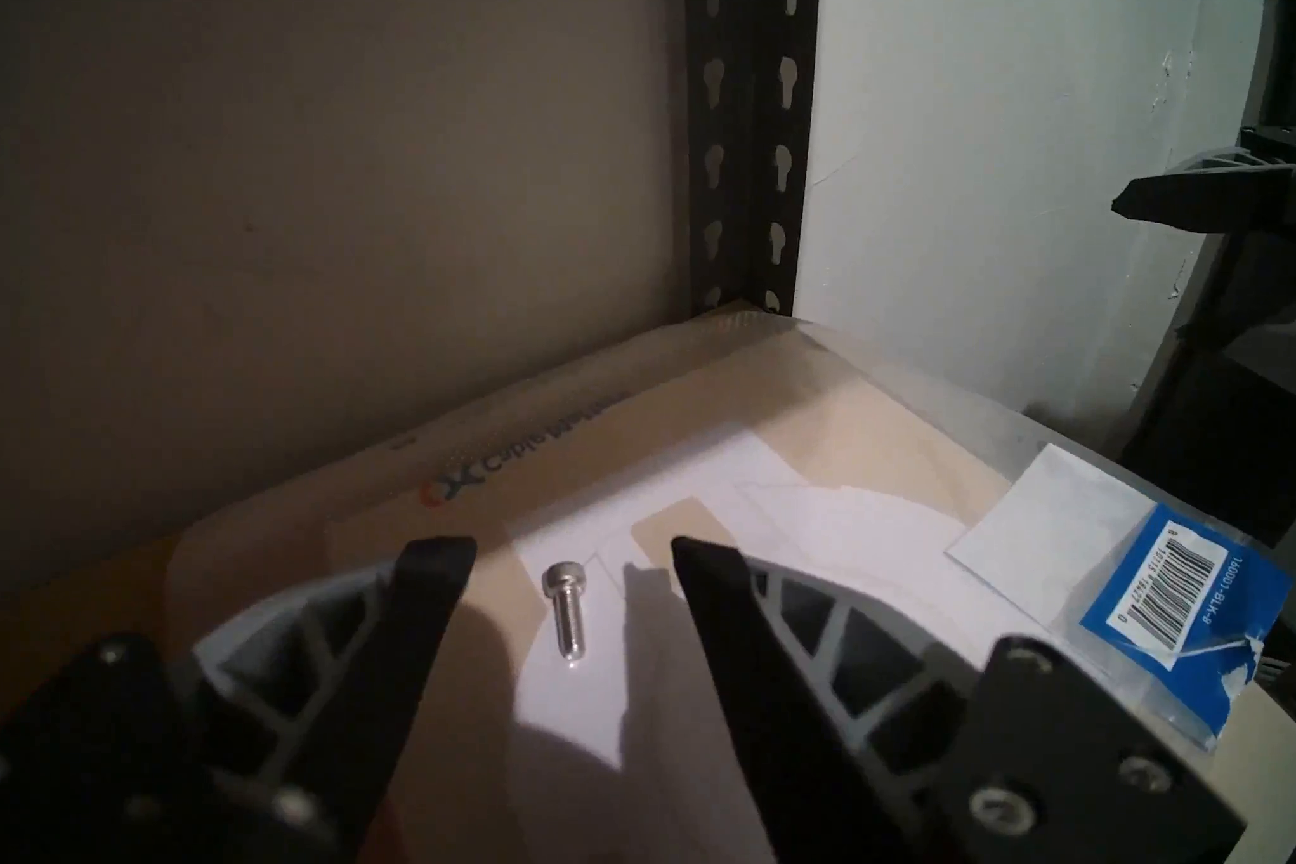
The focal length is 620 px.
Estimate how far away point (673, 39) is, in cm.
24.9
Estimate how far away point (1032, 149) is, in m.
0.419
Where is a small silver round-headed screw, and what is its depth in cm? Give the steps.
Location: (568, 608)
Endpoints: (564, 561), (564, 658)
Span in the image = 658 - 561 = 97 px
True span ≈ 2.5 cm
Distance from the camera = focal length * true span / span in the image = 620 * 2.5 / 97 = 16.0 cm
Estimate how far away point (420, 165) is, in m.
0.232
